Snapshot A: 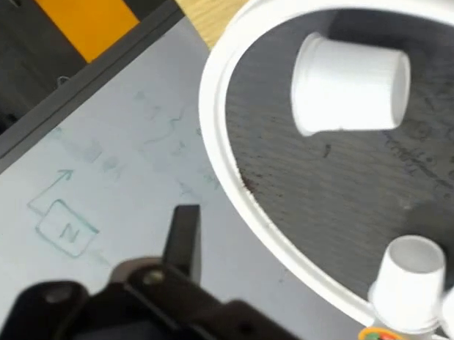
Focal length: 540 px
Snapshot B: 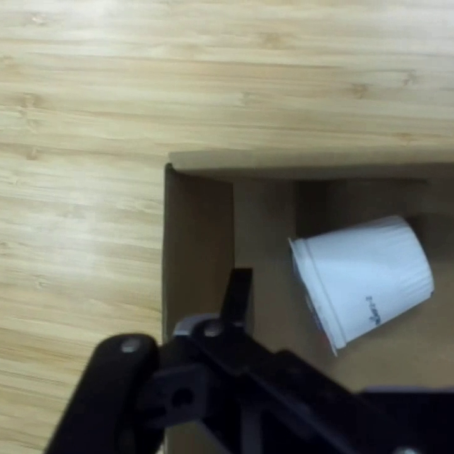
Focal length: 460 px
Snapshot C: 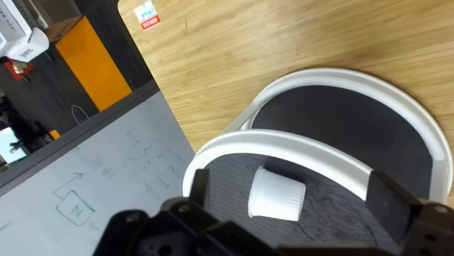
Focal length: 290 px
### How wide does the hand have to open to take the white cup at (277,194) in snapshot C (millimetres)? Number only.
49

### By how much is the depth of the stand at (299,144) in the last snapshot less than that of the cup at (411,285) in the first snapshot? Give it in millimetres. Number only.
74

